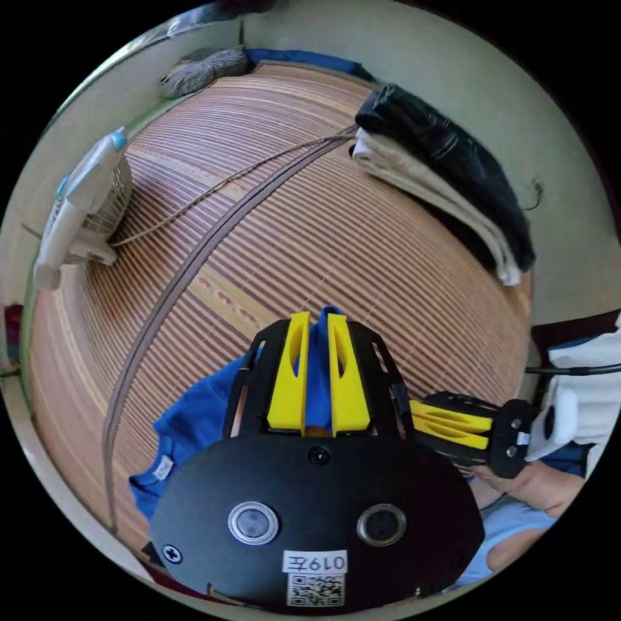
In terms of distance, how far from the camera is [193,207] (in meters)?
0.340

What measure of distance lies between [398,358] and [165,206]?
0.681 meters

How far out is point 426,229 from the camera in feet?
1.286

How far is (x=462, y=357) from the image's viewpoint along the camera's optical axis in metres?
0.362

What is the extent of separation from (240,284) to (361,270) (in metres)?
0.243

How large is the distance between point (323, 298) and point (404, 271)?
0.645 ft

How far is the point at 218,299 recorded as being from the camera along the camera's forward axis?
328 millimetres

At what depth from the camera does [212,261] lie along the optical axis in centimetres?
33.4

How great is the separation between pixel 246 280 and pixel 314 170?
337 millimetres

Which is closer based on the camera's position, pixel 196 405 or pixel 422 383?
pixel 196 405

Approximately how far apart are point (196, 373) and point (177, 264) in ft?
0.777

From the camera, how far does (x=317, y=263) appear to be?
1.152ft

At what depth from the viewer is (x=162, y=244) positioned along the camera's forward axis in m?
0.324

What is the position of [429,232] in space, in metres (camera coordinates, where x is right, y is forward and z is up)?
(0.301, 0.392, 0.219)

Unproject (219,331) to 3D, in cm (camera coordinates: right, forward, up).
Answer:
(-18.2, 32.3, -2.9)

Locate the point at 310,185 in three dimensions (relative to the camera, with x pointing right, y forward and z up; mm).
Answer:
(-8, 374, 313)

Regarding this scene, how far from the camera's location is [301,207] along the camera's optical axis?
0.364 metres

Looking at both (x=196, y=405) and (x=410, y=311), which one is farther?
(x=410, y=311)

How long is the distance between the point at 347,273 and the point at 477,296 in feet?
1.306

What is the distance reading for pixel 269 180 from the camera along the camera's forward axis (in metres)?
0.367

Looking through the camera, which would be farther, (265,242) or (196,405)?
(265,242)
